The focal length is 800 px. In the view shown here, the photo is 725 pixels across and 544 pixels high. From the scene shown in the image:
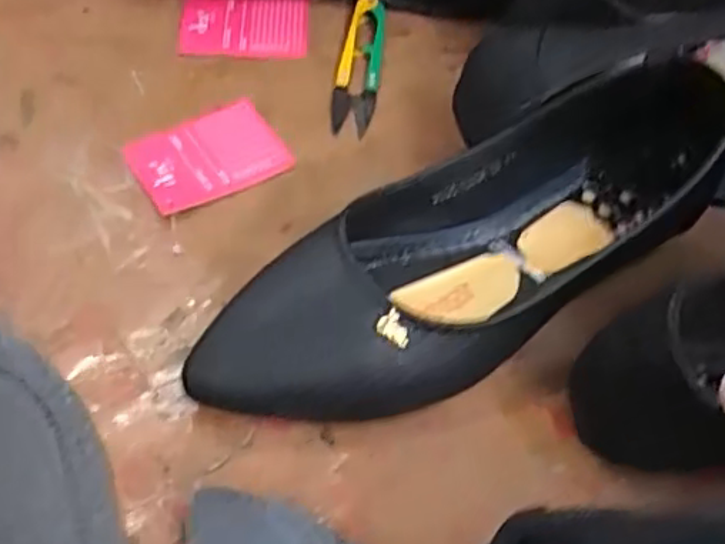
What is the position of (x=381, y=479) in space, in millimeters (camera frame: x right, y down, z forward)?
(8, 83, 321)

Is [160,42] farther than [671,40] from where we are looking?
Yes

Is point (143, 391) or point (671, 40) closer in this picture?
point (143, 391)

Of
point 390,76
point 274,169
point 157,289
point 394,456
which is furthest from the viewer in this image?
point 390,76

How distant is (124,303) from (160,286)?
0.02m

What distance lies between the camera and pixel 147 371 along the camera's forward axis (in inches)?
13.34

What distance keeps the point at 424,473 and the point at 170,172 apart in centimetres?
19.6

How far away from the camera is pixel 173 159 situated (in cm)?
40.8

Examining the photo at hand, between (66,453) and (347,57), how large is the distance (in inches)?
10.30

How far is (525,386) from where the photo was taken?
1.129ft

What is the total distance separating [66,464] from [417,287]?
0.17 metres

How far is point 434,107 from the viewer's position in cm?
43.3

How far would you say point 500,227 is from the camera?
0.38 meters

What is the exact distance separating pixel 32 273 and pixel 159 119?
0.350ft

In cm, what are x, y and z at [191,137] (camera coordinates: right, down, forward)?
(-8.8, -6.9, 41.4)

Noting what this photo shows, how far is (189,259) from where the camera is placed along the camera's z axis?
1.223ft

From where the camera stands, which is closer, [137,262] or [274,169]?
[137,262]

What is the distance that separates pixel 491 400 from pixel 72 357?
0.595ft

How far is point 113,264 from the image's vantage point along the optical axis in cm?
37.0

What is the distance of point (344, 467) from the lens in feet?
1.05

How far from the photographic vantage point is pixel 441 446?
32.9cm

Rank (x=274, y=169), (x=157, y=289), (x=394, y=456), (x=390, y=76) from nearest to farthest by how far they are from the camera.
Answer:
(x=394, y=456)
(x=157, y=289)
(x=274, y=169)
(x=390, y=76)

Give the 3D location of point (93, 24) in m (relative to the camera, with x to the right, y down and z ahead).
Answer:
(-0.158, -0.144, 0.470)
